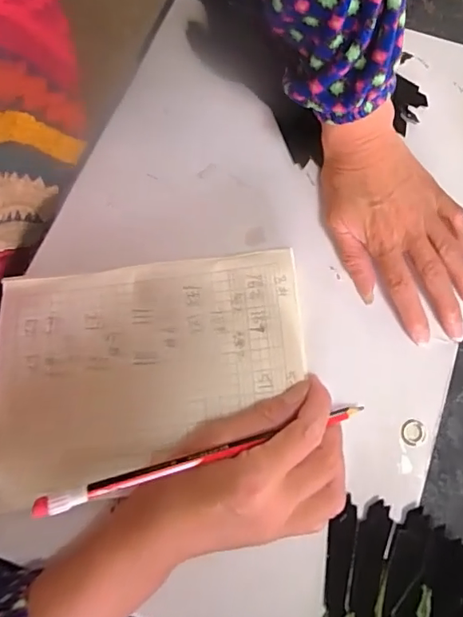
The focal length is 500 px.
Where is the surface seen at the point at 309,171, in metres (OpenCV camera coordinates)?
(0.064, -0.111, 0.379)

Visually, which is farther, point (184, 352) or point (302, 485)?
point (184, 352)

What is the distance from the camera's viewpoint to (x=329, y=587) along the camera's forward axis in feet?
1.111

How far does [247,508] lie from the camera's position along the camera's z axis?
0.985ft

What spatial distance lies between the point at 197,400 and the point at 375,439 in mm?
123

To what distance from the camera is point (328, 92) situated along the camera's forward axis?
278 mm

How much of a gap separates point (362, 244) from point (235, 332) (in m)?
0.107

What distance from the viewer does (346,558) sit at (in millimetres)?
338

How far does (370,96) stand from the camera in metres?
0.283

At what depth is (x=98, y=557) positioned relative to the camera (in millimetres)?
322

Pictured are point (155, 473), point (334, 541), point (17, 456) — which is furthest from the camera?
point (17, 456)

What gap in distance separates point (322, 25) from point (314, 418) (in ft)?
0.733

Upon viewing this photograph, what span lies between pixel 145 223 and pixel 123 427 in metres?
0.145

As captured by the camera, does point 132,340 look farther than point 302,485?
Yes

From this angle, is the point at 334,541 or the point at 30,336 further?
the point at 30,336

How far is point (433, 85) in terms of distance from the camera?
0.369m

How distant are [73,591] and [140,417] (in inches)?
3.70

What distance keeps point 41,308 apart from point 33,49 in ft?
0.606

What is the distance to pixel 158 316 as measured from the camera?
377 mm

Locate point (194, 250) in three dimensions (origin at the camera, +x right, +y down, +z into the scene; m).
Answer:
(-0.023, -0.048, 0.387)

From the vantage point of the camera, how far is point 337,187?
13.55 inches

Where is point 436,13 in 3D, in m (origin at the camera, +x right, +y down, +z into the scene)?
(0.180, -0.260, 0.376)

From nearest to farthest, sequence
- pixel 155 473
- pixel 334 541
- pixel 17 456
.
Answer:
pixel 155 473 < pixel 334 541 < pixel 17 456
